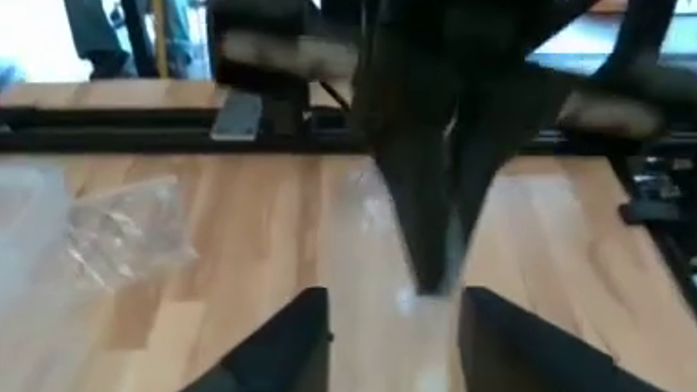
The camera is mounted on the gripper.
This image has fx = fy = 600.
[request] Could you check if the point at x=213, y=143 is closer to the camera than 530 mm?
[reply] no
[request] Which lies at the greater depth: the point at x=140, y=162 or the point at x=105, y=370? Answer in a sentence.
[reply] Of the point at x=140, y=162 and the point at x=105, y=370, the one with the larger depth is the point at x=140, y=162.
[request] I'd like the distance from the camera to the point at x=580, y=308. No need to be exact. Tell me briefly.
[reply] The point at x=580, y=308 is at a depth of 505 mm.
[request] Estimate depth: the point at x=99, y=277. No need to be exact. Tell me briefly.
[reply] The scene depth at the point at x=99, y=277 is 525 mm.
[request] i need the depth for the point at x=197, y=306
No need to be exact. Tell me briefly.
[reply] The scene depth at the point at x=197, y=306 is 505 mm.
